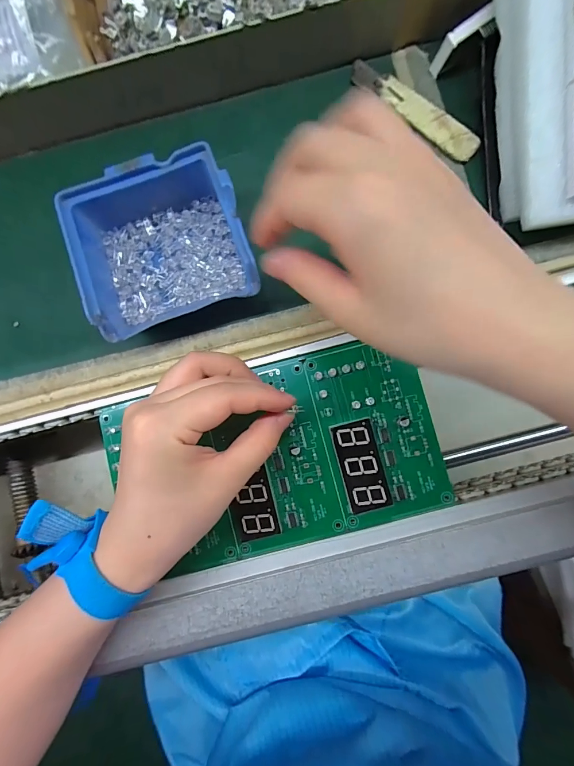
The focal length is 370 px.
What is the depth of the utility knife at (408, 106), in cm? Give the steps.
Opposite edges: (354, 62), (474, 155)
Real size across the view ≈ 11.0 cm
Size in the image = sqrt((474 - 354)^2 + (155 - 62)^2) = 152 px
Distance from the camera = focal length * real size / size in the image = 370 * 11.0 / 152 = 26.8 cm
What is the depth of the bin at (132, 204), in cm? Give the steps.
Opposite edges: (73, 268), (237, 211)
Real size across the view ≈ 11.3 cm
Size in the image = sqrt((237 - 73)^2 + (268 - 211)^2) = 174 px
Distance from the camera = focal length * real size / size in the image = 370 * 11.3 / 174 = 24.0 cm
